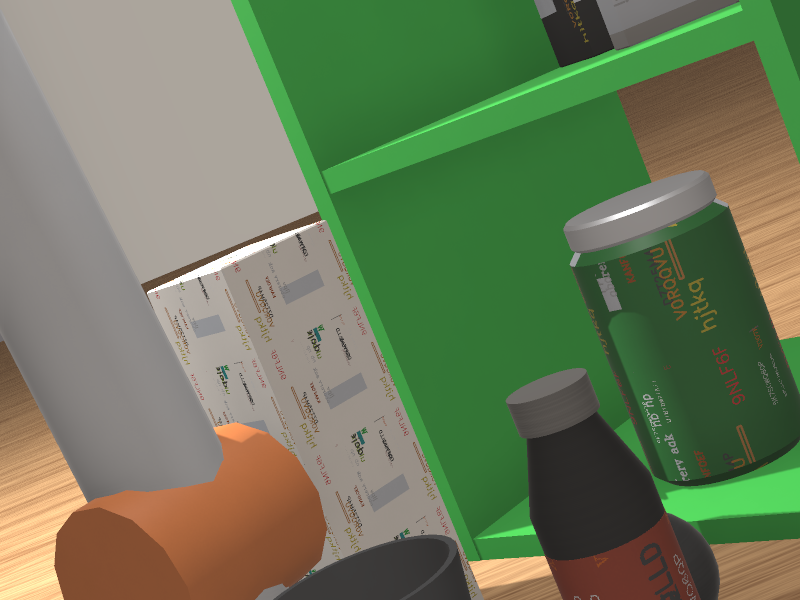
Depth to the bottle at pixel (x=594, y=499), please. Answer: about 19.3 inches
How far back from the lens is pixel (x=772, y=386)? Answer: about 28.4 inches
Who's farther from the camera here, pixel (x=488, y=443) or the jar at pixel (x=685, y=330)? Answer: pixel (x=488, y=443)
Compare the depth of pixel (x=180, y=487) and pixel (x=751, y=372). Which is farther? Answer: pixel (x=751, y=372)
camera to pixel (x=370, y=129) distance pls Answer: about 31.5 inches
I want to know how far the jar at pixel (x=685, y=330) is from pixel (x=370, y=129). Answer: about 8.3 inches
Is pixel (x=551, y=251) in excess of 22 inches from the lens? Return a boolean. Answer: true
